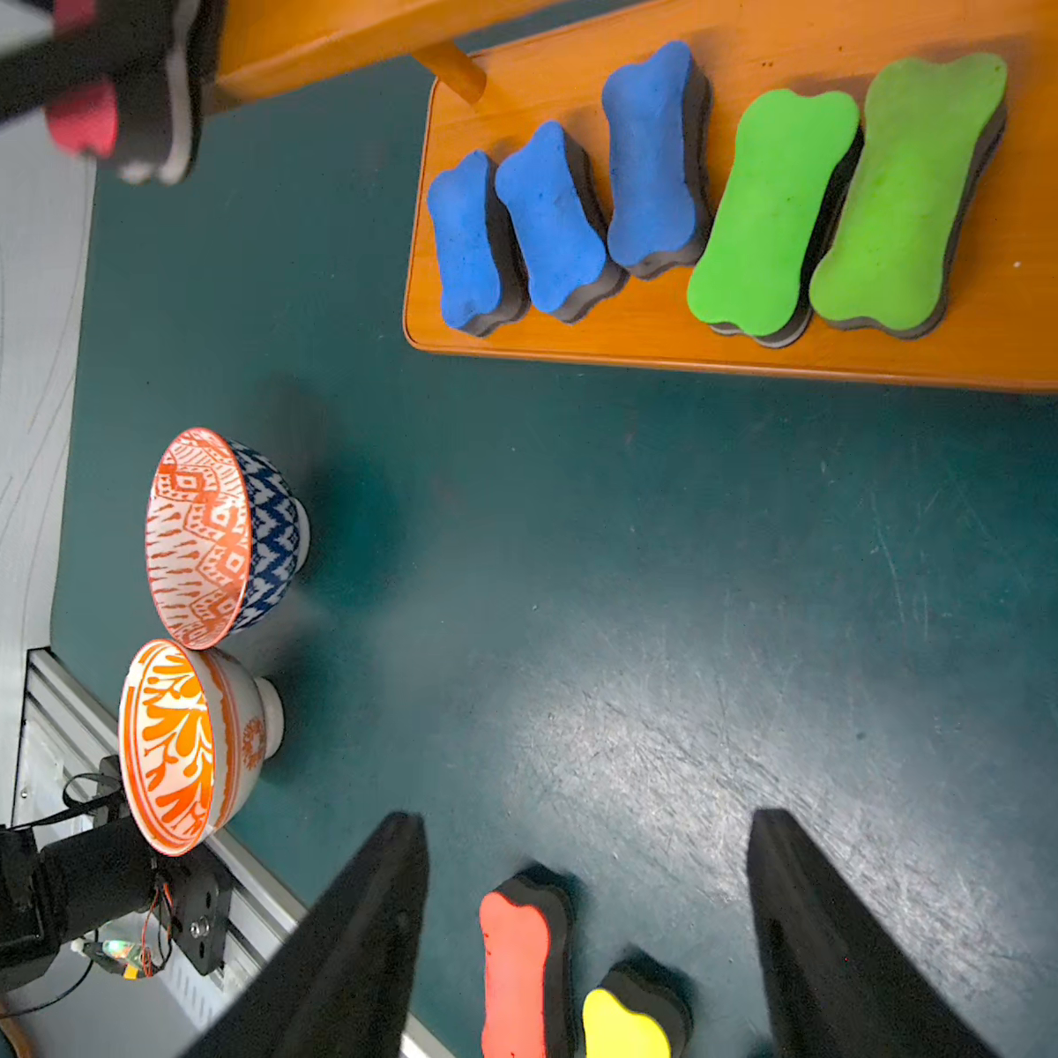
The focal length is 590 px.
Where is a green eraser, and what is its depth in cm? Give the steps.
Position in the image: (932, 108)
Endpoints: (855, 173), (966, 206)
Span in pixels = sqrt((966 - 855)^2 + (206 - 173)^2) = 116 px
True span: about 3.2 cm
Depth = focal length * true span / span in pixels = 590 * 3.2 / 116 = 16.3 cm
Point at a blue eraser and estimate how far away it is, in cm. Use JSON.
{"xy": [544, 182], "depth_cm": 24.5}
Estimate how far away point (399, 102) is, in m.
0.341
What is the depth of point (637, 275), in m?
0.239
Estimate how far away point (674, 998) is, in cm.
23.4
